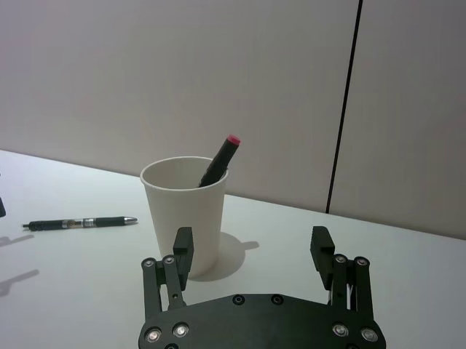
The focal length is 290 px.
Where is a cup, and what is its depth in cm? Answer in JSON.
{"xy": [178, 203], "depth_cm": 25.5}
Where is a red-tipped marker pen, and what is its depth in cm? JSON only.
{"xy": [217, 167], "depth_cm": 29.0}
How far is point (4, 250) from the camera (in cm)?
34.2
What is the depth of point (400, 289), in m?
0.298
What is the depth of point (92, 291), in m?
0.287
